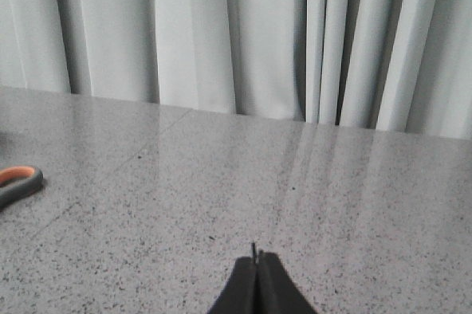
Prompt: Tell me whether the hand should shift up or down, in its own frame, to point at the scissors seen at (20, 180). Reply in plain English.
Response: Move down.

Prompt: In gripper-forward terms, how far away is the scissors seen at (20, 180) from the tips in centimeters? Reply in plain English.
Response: The scissors seen at (20, 180) are 24.0 cm ahead.

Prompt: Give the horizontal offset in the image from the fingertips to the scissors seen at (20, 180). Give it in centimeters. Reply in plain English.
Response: 21.4 cm left, approximately.

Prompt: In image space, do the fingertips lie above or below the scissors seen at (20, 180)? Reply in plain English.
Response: The fingertips appear below the scissors seen at (20, 180) in the image.

